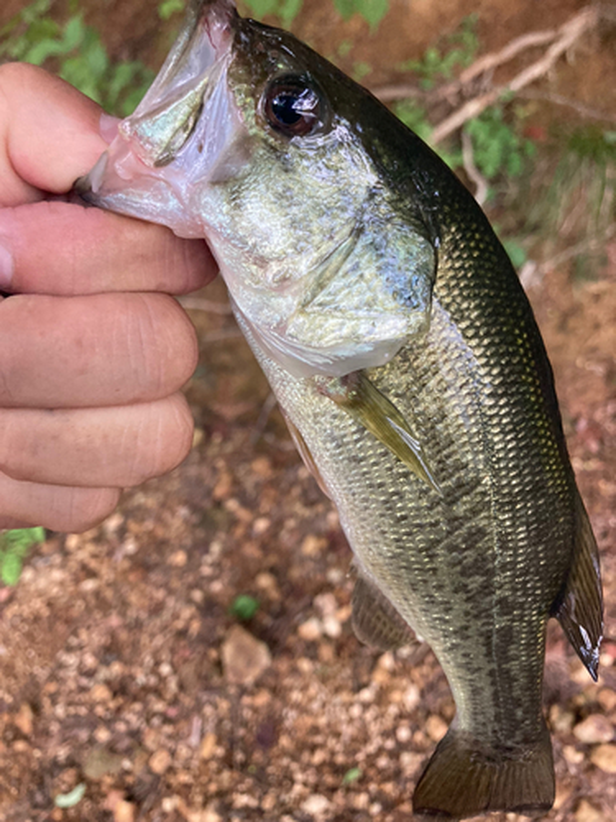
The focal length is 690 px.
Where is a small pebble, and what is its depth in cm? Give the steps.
Position in the image: (243, 656)
Opposite edges: (237, 625), (248, 684)
Size in the image = √((248 − 237)² + (684 − 625)²) = 60 px
Real size ≈ 3.0 cm
Distance = focal length × real size / size in the image = 690 × 3.0 / 60 = 34.5 cm
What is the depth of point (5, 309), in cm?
18.7
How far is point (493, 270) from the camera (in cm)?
20.2
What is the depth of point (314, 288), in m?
0.197
